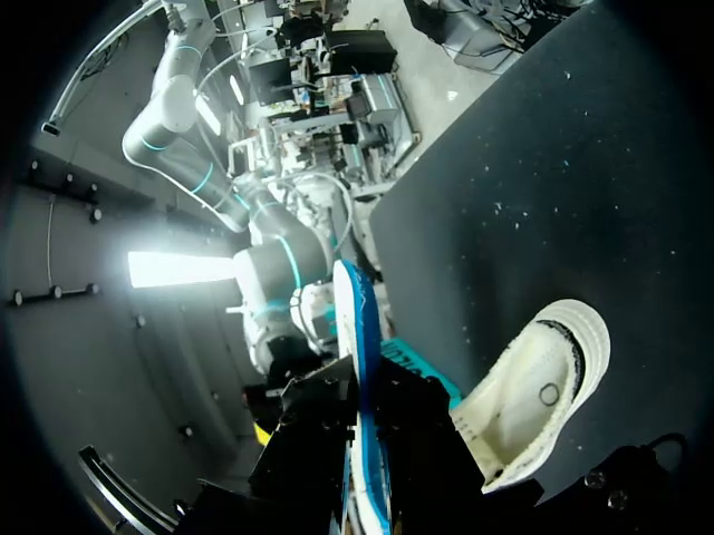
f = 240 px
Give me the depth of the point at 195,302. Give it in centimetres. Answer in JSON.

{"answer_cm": 297.2}

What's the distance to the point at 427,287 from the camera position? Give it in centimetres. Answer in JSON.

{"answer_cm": 40.9}

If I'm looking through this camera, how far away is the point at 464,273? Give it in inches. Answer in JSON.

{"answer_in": 11.0}

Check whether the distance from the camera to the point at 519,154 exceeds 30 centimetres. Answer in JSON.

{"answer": false}

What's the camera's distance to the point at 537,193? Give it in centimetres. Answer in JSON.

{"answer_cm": 13.7}

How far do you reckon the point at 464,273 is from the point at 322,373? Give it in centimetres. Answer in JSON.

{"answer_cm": 24.0}

